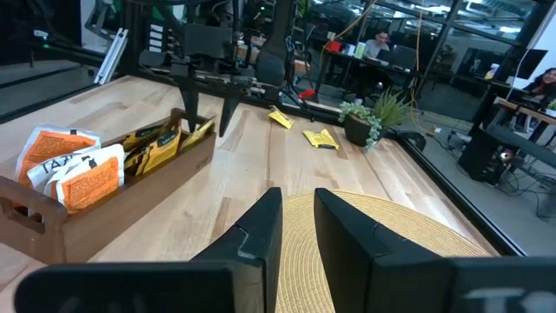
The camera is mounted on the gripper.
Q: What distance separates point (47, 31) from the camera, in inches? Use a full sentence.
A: The camera is separated from point (47, 31) by 27.9 inches.
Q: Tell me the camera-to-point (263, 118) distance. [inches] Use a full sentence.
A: The depth of point (263, 118) is 26.3 inches.
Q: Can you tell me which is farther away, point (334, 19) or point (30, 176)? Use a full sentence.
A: Checking point (334, 19) against point (30, 176), the farther from the camera turns out to be point (334, 19).
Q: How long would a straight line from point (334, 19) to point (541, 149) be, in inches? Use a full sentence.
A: Taking depth into account, point (334, 19) and point (541, 149) are 109.1 inches apart.
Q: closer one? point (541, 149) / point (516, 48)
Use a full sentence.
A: Of point (541, 149) and point (516, 48), nearest the camera position is point (541, 149).
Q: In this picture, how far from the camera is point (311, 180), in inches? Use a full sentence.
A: Point (311, 180) appears at a camera distance of 18.2 inches.
